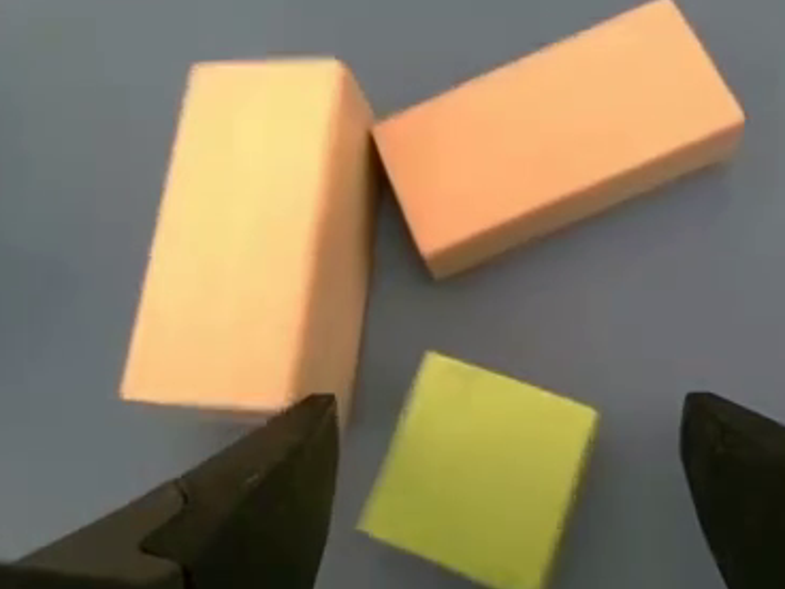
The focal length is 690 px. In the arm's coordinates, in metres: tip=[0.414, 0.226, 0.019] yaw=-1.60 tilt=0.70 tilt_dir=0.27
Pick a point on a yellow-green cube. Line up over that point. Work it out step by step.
Yellow-green cube: at (481, 474)
Spot straight below the gripper: (507, 420)
Error right in the picture: about -0.002 m
Error up in the picture: about -0.009 m
Picture right, in the arm's axes = (cos(yaw), sin(yaw)) = (cos(-1.60), sin(-1.60)) = (-0.029, -1.000)
Picture up, in the arm's axes = (-sin(yaw), cos(yaw)) = (1.000, -0.029)
Move = error right * picture right + error up * picture up = -0.002 * (-0.029, -1.000) + (-0.009) * (1.000, -0.029) = (-0.009, 0.002) m
Target = tip + move = (0.414, 0.226) + (-0.009, 0.002) = (0.405, 0.228) m
Length of the move = sqrt((-0.009)^2 + 0.002^2) = 0.009 m
Lined up to begin with (within 0.02 m)? 0.009 < 0.02, so yes
